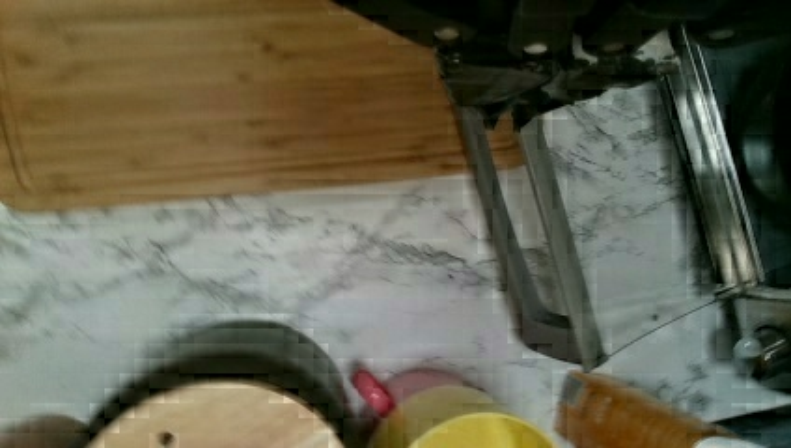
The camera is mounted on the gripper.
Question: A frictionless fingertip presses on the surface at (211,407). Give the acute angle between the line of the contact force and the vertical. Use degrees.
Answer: 3

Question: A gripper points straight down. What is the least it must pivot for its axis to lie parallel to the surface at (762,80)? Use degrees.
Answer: 13

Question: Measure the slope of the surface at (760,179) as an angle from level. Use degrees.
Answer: 84

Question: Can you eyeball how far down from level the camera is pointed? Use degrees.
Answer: 80

